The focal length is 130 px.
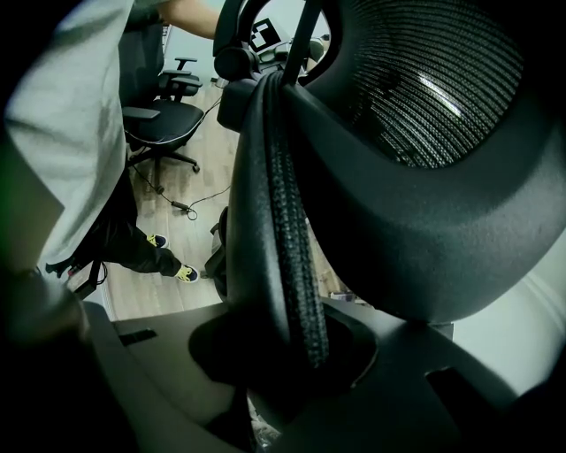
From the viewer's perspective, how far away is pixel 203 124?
126.8 cm

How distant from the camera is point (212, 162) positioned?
1.174 m

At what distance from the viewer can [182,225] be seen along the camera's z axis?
857 mm

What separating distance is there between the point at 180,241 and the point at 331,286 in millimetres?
1529

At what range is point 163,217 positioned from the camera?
30.99 inches

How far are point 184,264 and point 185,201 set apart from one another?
491mm

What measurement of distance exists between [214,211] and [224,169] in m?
0.492

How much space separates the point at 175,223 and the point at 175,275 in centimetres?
38.4

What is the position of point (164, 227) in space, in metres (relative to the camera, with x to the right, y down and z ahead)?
(-0.861, 0.008, 0.772)

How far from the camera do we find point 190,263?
806mm

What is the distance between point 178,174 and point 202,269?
832 mm

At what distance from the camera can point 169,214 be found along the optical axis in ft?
2.692

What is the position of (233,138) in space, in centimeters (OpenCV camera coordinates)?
(-63.5, -110.0, 143.3)

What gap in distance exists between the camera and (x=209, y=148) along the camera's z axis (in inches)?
47.36

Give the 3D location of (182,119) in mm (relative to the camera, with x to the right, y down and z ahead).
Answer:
(-715, -761, 653)

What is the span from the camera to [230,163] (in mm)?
1286

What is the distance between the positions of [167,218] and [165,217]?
0.067 feet

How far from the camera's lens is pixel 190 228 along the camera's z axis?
883mm
